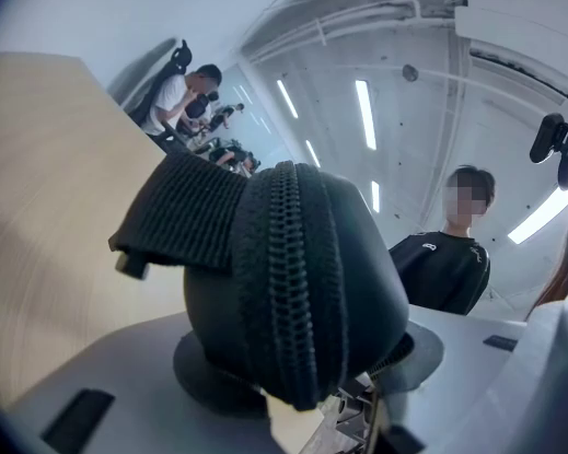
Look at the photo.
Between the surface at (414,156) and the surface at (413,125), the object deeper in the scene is the surface at (414,156).
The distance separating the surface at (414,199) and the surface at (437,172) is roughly 3.6 ft.
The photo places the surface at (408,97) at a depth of 5.4 ft.
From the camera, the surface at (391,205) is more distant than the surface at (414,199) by 3.4 ft.
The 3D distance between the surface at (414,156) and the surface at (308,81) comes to 11.5 ft.
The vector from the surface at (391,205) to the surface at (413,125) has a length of 8.4 ft.
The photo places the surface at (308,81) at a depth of 11.7 ft.
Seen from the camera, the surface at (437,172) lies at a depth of 6.7 ft.
